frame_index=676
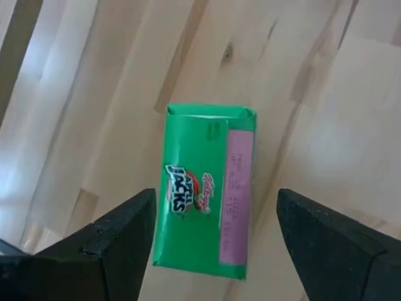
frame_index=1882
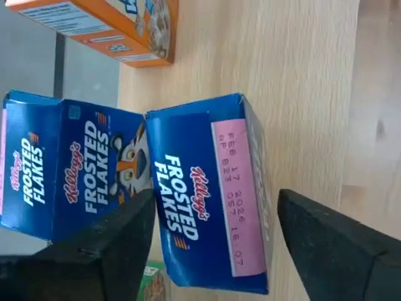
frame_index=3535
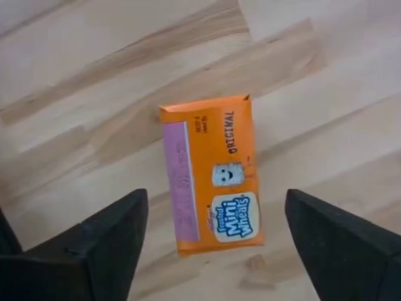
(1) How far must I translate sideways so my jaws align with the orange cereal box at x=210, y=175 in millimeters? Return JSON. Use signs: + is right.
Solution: {"right_mm": -2}
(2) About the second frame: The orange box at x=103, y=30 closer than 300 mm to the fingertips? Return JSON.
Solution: {"answer": true}
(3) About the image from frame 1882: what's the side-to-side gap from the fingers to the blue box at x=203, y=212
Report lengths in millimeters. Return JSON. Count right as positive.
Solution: {"right_mm": -6}
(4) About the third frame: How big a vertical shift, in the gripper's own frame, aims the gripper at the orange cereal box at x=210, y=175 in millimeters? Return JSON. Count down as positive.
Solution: {"down_mm": -5}
